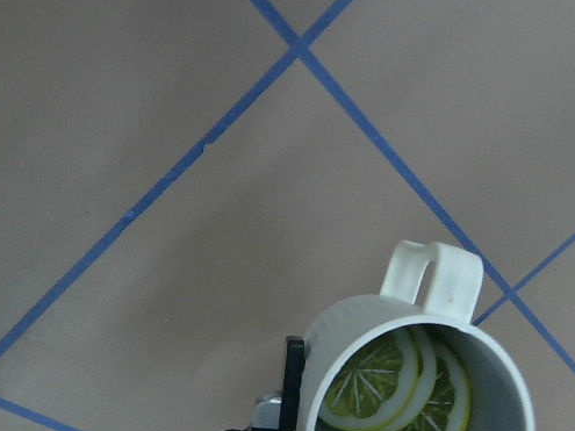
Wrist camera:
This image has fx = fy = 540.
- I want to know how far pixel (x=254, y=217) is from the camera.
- 47.0 centimeters.
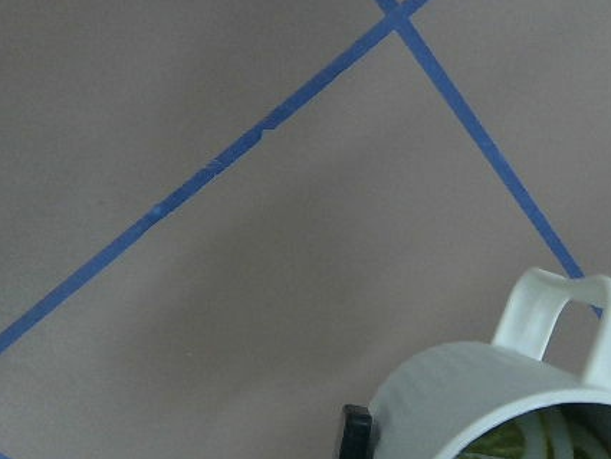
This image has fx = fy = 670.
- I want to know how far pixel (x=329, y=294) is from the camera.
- 47.0 centimeters.
